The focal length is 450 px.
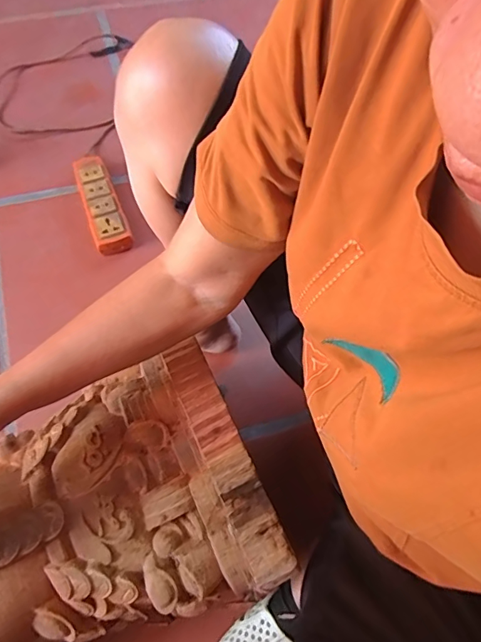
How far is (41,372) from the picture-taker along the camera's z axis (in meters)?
0.373

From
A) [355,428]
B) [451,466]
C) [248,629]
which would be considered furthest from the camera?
[248,629]

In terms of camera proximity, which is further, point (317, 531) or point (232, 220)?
point (317, 531)

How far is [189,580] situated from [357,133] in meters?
0.398

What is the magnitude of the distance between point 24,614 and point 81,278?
19.06 inches

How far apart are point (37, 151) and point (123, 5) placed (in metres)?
0.455

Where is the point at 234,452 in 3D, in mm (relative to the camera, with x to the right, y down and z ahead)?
(-6, 129, 443)

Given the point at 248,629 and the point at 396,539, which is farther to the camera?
the point at 248,629

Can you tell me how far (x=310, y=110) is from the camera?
0.800ft

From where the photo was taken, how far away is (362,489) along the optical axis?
0.997 ft

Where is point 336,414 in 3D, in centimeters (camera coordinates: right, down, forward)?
(7.4, 7.2, 34.8)

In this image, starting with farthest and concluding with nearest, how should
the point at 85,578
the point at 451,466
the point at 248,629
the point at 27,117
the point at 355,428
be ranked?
the point at 27,117 > the point at 248,629 > the point at 85,578 > the point at 355,428 > the point at 451,466

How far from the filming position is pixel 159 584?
0.414 meters

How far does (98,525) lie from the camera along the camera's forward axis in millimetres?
420

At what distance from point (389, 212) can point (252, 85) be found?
0.362 feet

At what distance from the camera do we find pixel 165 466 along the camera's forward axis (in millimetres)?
444

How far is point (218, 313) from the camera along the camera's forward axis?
40.5 centimetres

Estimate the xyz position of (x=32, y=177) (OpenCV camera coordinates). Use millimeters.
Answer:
(-401, -277, 873)

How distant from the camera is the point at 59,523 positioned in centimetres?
42.3

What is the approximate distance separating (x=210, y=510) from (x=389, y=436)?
0.224m

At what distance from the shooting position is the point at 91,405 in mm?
499

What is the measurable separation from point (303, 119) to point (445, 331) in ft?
0.455

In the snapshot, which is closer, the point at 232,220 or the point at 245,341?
the point at 232,220
